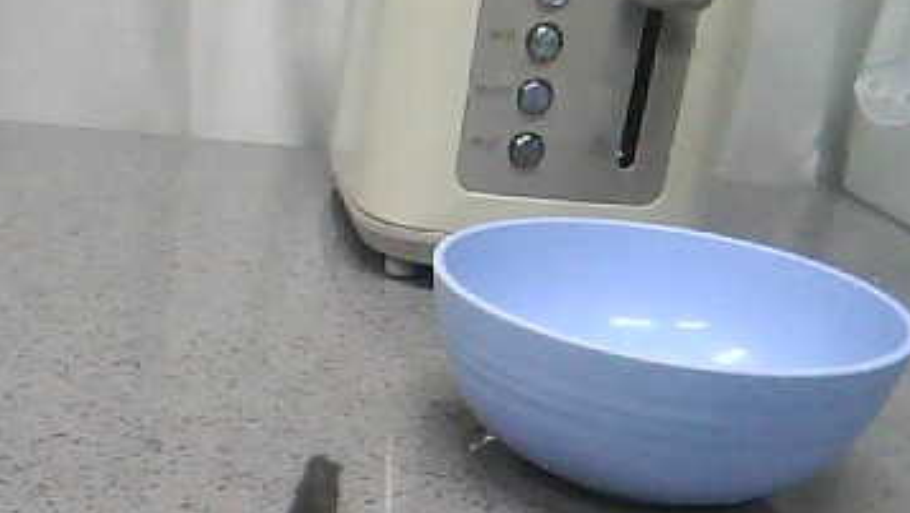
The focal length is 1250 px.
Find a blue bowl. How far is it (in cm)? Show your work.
Location: (671, 366)
Edge pixels: (441, 328), (884, 402)
Size in pixels = √((884 − 441)² + (402 − 328)²) = 449 px
True size ≈ 11.3 cm
Distance from the camera = focal length × true size / size in pixels = 1250 × 11.3 / 449 = 31.5 cm
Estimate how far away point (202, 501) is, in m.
0.334
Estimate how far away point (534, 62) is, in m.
0.474
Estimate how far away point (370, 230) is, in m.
0.518
